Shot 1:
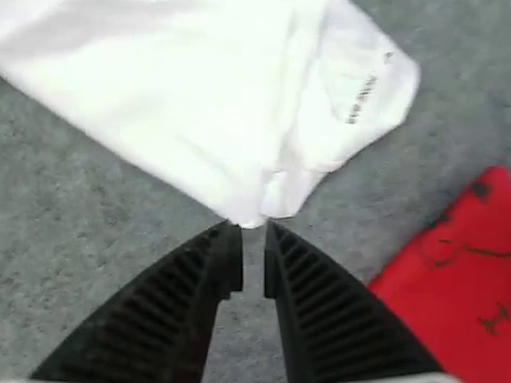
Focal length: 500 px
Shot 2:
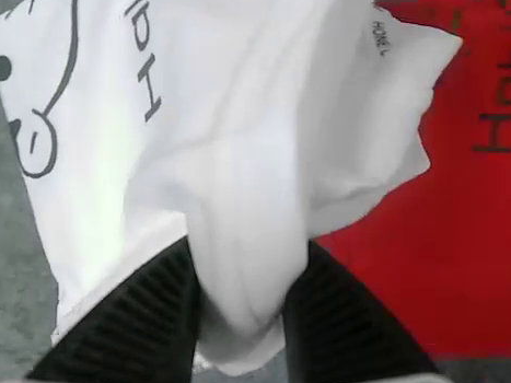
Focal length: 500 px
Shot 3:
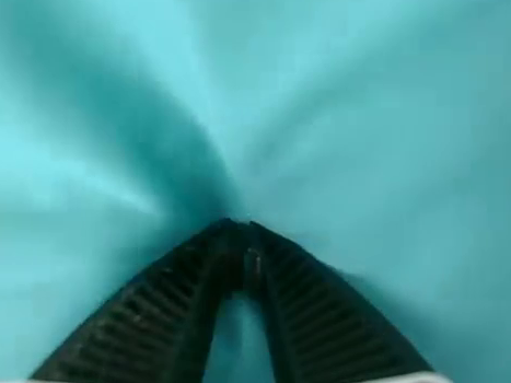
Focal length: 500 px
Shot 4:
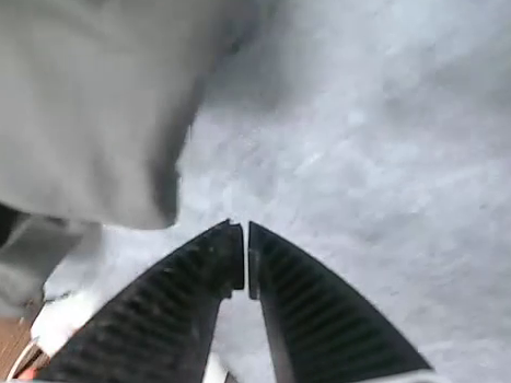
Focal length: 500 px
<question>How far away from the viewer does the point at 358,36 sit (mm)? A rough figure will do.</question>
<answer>120 millimetres</answer>
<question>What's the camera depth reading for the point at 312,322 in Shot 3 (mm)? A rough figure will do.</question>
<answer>98 millimetres</answer>
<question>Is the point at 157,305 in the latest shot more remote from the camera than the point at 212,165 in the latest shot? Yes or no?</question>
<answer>no</answer>
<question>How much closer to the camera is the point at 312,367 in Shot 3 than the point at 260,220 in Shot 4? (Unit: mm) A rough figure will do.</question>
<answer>94 millimetres</answer>
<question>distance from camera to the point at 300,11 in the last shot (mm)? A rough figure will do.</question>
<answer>119 millimetres</answer>
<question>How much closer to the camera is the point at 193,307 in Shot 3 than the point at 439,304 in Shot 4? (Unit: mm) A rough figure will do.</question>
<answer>94 millimetres</answer>
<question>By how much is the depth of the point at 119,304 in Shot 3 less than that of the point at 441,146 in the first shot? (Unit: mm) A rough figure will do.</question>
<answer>164 millimetres</answer>
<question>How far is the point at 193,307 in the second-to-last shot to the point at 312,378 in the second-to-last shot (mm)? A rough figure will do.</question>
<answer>27 millimetres</answer>
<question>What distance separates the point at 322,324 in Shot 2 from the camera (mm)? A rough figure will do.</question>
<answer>96 millimetres</answer>
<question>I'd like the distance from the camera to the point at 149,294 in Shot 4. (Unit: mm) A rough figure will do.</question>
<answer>105 millimetres</answer>
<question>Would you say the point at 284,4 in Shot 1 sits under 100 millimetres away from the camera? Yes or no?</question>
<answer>no</answer>
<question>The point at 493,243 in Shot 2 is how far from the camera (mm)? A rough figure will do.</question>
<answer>206 millimetres</answer>
